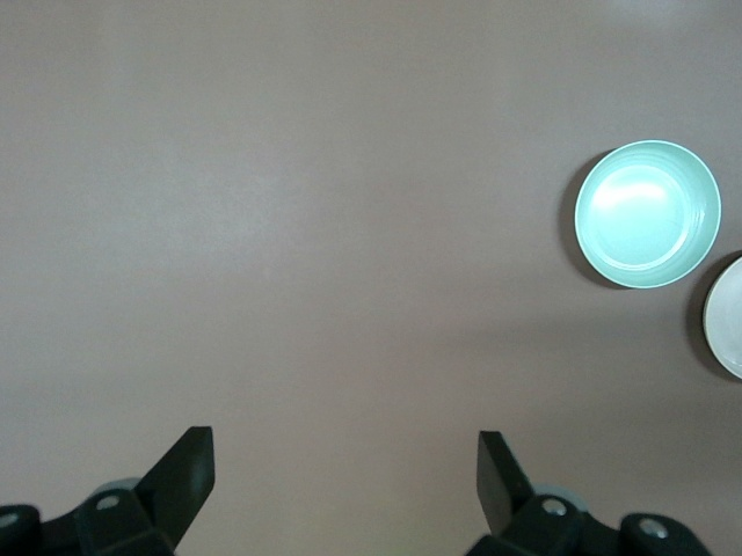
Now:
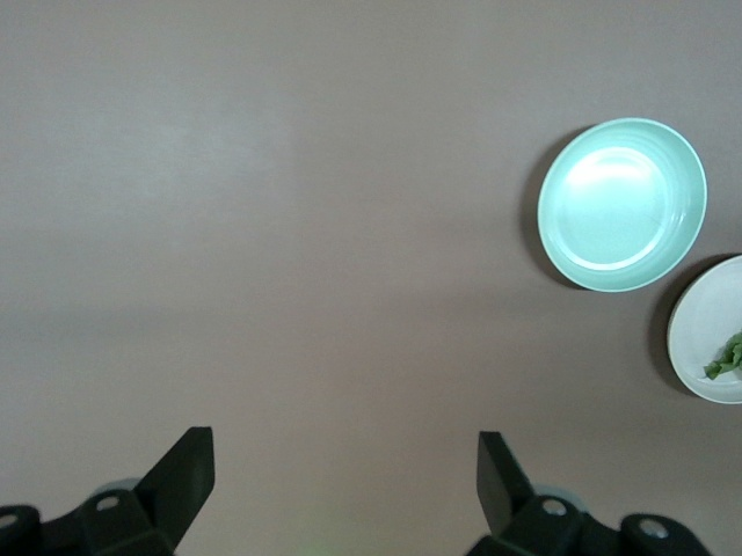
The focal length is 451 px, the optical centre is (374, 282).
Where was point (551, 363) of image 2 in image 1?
[600, 357]
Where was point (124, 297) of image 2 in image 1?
[227, 320]
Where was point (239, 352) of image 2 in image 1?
[324, 363]
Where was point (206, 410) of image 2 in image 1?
[297, 418]
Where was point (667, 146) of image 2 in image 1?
[679, 161]
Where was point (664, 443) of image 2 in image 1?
[716, 428]
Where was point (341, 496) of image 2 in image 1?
[419, 495]
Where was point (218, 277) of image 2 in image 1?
[306, 298]
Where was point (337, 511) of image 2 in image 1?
[416, 510]
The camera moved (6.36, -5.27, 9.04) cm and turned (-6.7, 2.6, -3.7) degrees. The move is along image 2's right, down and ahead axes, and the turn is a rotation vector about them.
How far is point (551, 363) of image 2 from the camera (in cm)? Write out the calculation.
In image 1: (600, 357)
Lens distortion: small
Without the rotation = (600, 357) rotated by (6.7, -2.6, 3.7) degrees = (569, 316)
Parallax in y = 316 − 363 = -47 px
Pixels from centre = 316 − 282 = 34 px
Depth = (focal length × move down − pixels from centre × move ahead) ÷ parallax = (451 × (-5.27) − 34 × 9.04) ÷ (-47) = (-2376.77 − 307.36) ÷ (-47) = -2684.13 ÷ (-47) = 57.1 cm
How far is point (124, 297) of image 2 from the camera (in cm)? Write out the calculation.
In image 1: (227, 320)
Lens distortion: small
Without the rotation = (227, 320) rotated by (6.7, -2.6, 3.7) degrees = (204, 257)
Parallax in x = 204 − 124 = 80 px
Pixels from centre = 204 − 374 = -170 px
Depth = (focal length × move right − pixels from centre × move ahead) ÷ parallax = (451 × 6.36 − (-170) × 9.04) ÷ 80 = (2868.36 − (-1536.8)) ÷ 80 = 4405.16 ÷ 80 = 55.1 cm
